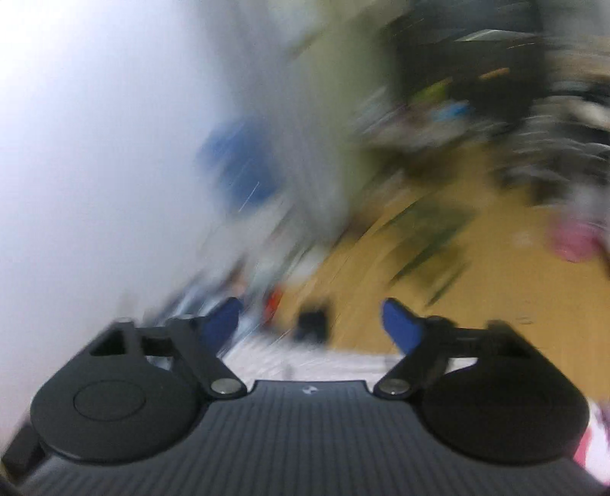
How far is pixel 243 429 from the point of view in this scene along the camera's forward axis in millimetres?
48

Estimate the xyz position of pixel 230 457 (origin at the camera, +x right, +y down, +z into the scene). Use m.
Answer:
(-0.015, 0.039, 0.040)

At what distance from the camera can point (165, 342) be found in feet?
0.26

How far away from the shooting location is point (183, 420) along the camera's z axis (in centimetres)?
4.7

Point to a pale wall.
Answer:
[95, 152]

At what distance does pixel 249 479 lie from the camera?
3.6 cm

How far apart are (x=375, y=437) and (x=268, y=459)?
0.070 feet

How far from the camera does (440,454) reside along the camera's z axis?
40 mm

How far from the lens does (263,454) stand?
1.64 inches

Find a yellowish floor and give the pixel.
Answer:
[476,286]

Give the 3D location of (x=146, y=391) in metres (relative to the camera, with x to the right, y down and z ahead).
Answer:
(-0.039, 0.035, 0.052)

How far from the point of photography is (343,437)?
0.05 metres

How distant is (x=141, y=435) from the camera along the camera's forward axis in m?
0.04

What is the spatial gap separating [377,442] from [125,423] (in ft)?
0.17

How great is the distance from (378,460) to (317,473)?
0.46 inches
